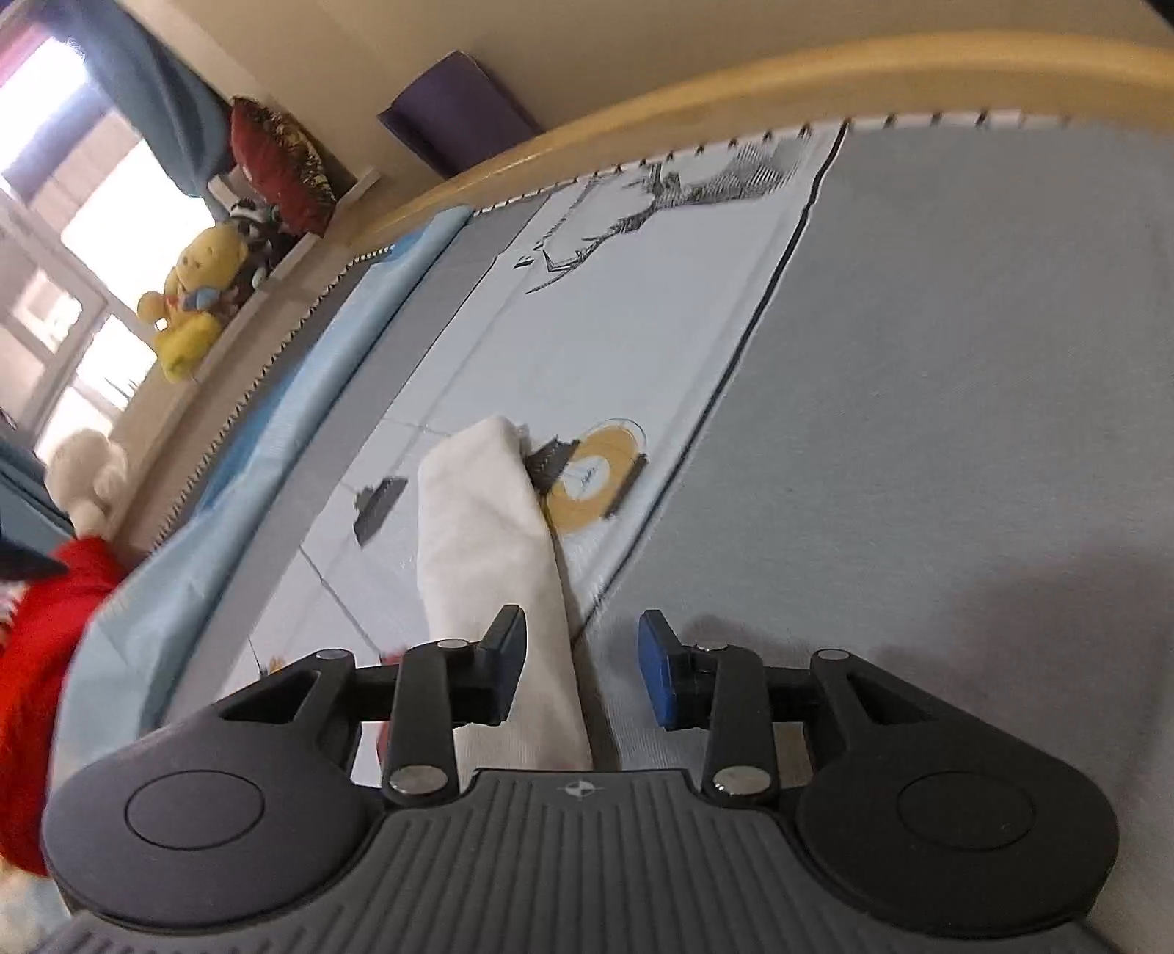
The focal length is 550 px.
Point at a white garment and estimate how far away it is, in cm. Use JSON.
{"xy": [486, 551], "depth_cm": 22.8}
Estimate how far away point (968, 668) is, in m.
0.113
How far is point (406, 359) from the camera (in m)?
0.508
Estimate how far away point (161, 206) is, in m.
1.346
